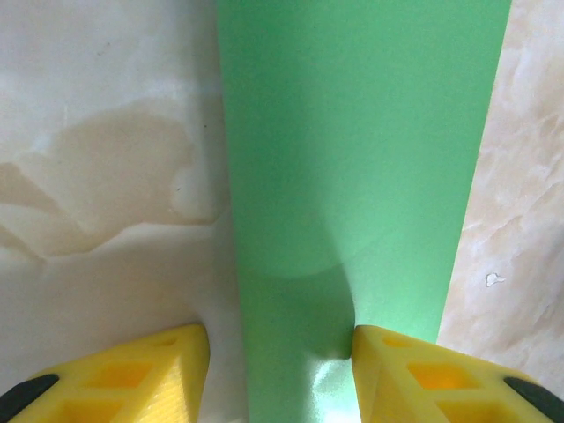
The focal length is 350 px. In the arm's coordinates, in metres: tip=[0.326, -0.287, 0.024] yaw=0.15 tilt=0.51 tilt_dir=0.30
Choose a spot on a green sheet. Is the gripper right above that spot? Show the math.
Green sheet: at (357, 100)
Going straight down, the gripper lands at: (273, 333)
Offset right in the image ~ 0.021 m
Offset up in the image ~ 0.061 m
Image right, in the arm's axes = (cos(yaw), sin(yaw)) = (cos(0.15), sin(0.15)) = (0.989, 0.149)
Image up, in the arm's axes = (-sin(yaw), cos(yaw)) = (-0.149, 0.989)
Move = offset right * image right + offset up * image up = 0.021 * (0.989, 0.149) + 0.061 * (-0.149, 0.989) = (0.012, 0.063) m
New position = tip + move = (0.326, -0.287) + (0.012, 0.063) = (0.338, -0.224) m
Distance to move = sqrt(0.012**2 + 0.063**2) = 0.064 m
Lined up (within 0.02 m)? 0.064 >= 0.02, so no
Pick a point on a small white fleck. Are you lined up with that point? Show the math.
Small white fleck: at (492, 278)
Going straight down, the gripper lands at: (273, 333)
Offset right in the image ~ 0.111 m
Offset up in the image ~ -0.017 m, after correcting for the viewing angle (in raw pixels, the point is above the landing spot)
Image right, in the arm's axes = (cos(yaw), sin(yaw)) = (cos(0.15), sin(0.15)) = (0.989, 0.149)
Image up, in the arm's axes = (-sin(yaw), cos(yaw)) = (-0.149, 0.989)
Move = offset right * image right + offset up * image up = 0.111 * (0.989, 0.149) + (-0.017) * (-0.149, 0.989) = (0.112, 0.000) m
New position = tip + move = (0.326, -0.287) + (0.112, 0.000) = (0.438, -0.287) m
Distance to move = sqrt(0.112**2 + 0.000**2) = 0.112 m
Lined up (within 0.02 m)? 0.112 >= 0.02, so no
